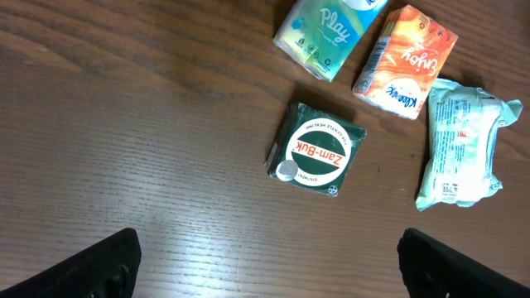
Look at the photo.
<question>With image rows numbered from the top starting at zero, is the row number of the wipes pack at (468, 112) larger than that of the teal Play tissue pack at (326, 24)?</question>
<answer>yes</answer>
<question>When shrinking the frame from the left edge only, which survives the crop longest, the green pack at (319, 139) or the orange pack at (415, 44)?</question>
<answer>the orange pack</answer>
<question>If someone looked at this image through the back of the sheet, on which side of the green pack at (319, 139) would they see the orange pack at (415, 44), left or right?</question>
<answer>left</answer>
<question>Should someone who says the teal Play tissue pack at (326, 24) appears left of the gripper in the wrist camera view be corrected?</question>
<answer>yes</answer>
<question>If a loop walks image rows from top to bottom, which of the teal Play tissue pack at (326, 24) or the green pack at (319, 139) does it hit first?</question>
<answer>the teal Play tissue pack</answer>
